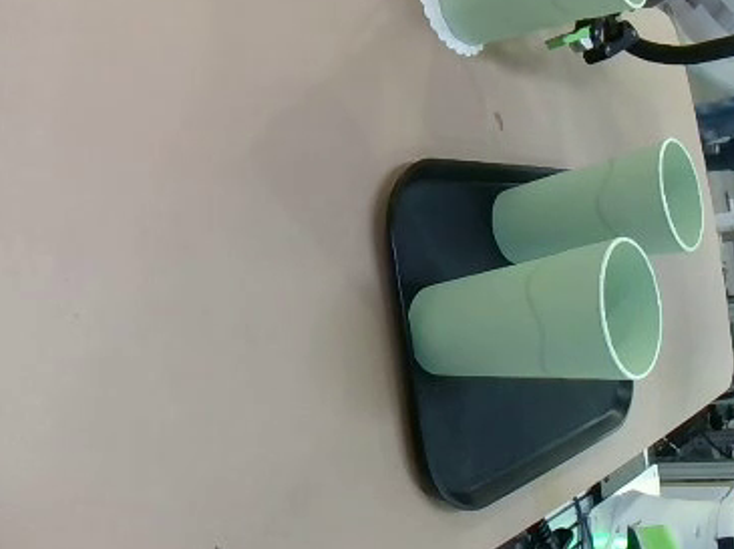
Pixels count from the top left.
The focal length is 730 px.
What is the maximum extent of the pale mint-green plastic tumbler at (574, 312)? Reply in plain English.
Estimated 16.9 cm.
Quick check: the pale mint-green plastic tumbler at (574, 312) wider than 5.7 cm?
Yes
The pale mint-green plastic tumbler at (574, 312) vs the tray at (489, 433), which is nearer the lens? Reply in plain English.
It looks like the pale mint-green plastic tumbler is nearer.
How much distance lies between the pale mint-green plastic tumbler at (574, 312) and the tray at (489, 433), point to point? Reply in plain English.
Just about 19.1 cm.
